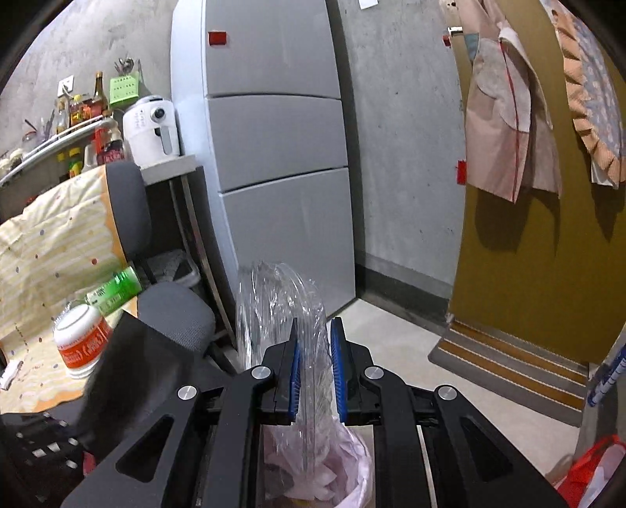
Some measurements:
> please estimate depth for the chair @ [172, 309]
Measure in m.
About 0.374 m.
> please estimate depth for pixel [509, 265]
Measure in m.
About 0.560 m.
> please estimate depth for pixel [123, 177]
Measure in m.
About 0.445 m.
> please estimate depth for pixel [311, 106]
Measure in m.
About 0.662 m.
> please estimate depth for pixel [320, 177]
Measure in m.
About 0.776 m.
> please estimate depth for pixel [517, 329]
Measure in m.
About 0.594 m.
